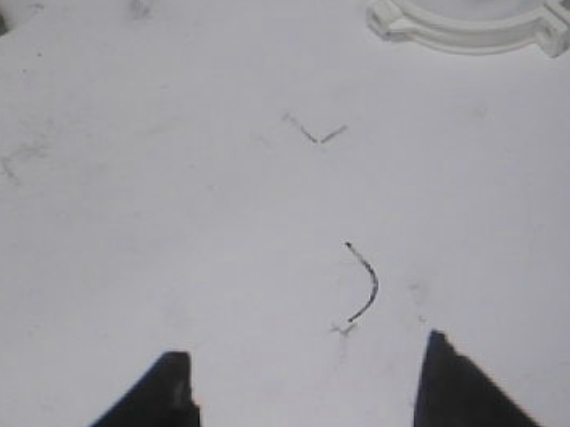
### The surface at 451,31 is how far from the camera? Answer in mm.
About 432 millimetres.

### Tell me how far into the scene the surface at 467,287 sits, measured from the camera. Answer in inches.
About 14.5 inches.

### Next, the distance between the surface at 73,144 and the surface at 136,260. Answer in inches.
About 3.3 inches.

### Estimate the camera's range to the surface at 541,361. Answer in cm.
About 34.7 centimetres.

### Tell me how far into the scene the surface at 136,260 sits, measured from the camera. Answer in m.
About 0.392 metres.

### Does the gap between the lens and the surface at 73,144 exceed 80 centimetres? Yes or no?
No.

